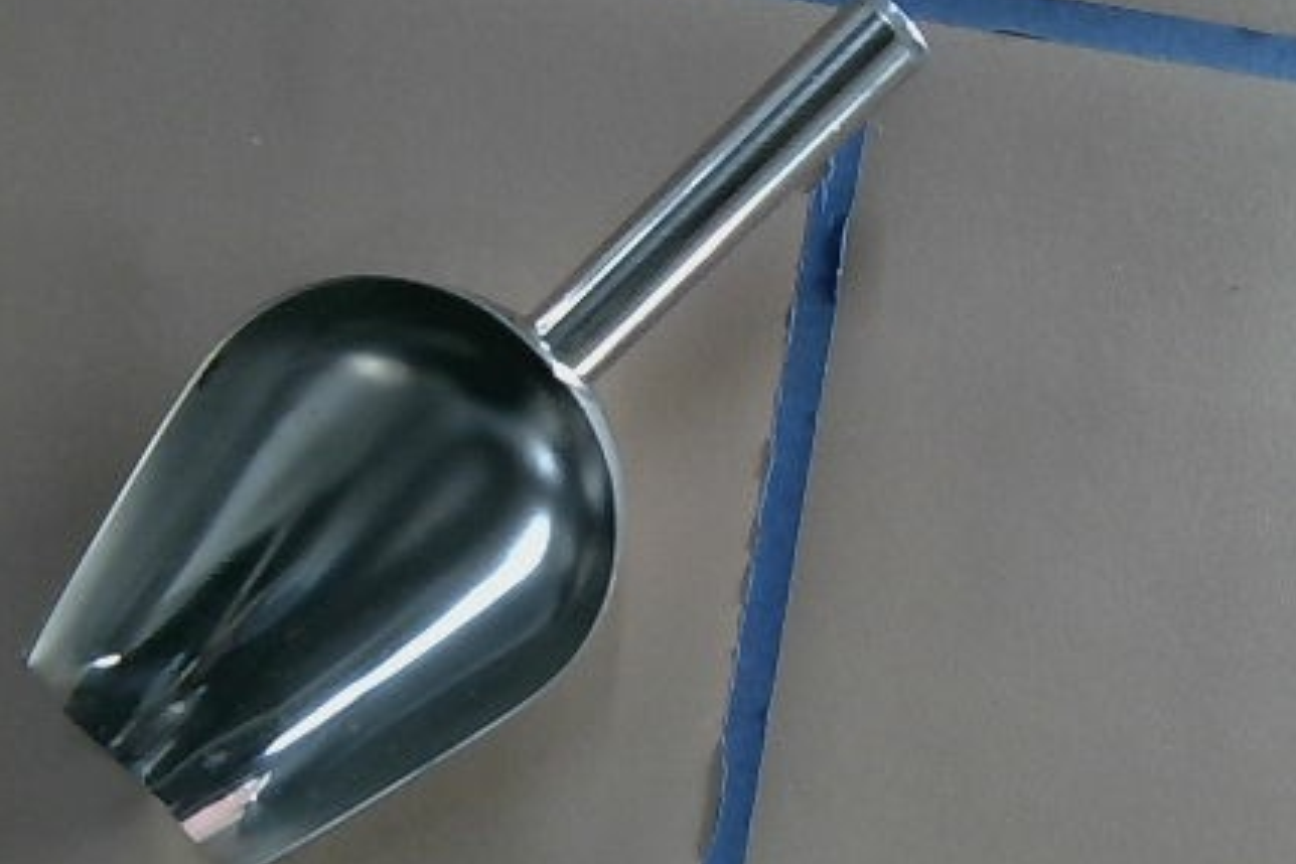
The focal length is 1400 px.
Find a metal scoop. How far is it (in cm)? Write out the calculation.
Position in the image: (354, 554)
Edges: (129, 768), (892, 6)
Span in the image = sqrt((892 - 129)^2 + (768 - 6)^2) = 1078 px
Physical span ≈ 23.6 cm
Distance from the camera = focal length * physical span / span in the image = 1400 * 23.6 / 1078 = 30.6 cm
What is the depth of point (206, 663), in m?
0.311
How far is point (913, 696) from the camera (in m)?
0.335
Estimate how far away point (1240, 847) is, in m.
0.339
